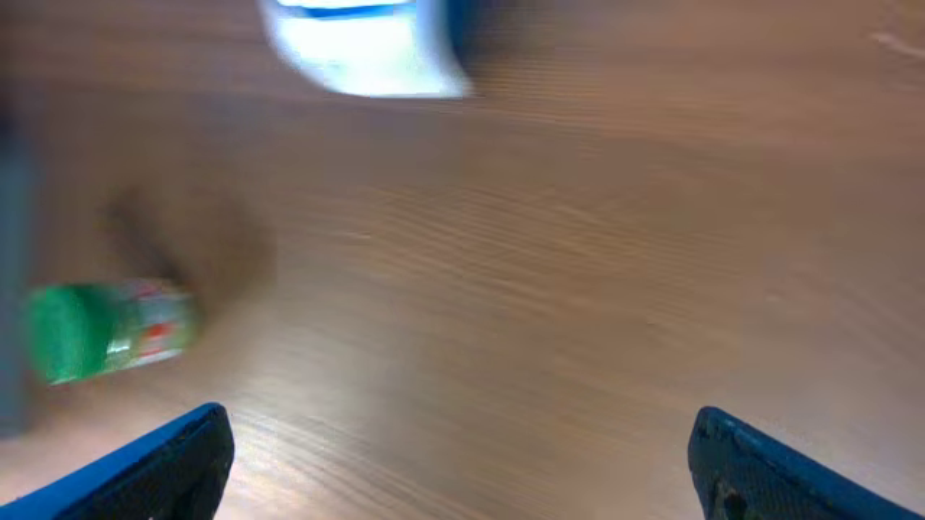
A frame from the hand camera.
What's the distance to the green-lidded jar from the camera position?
Somewhere near 317 millimeters.

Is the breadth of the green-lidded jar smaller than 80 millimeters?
yes

